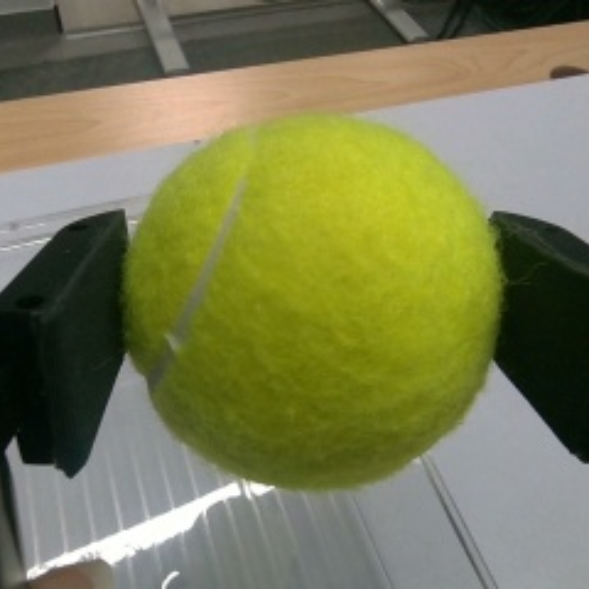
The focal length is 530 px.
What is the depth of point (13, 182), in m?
0.309
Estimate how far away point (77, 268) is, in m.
0.085
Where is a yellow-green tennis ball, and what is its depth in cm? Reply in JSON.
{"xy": [312, 263], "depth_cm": 7.8}
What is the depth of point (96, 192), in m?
0.307
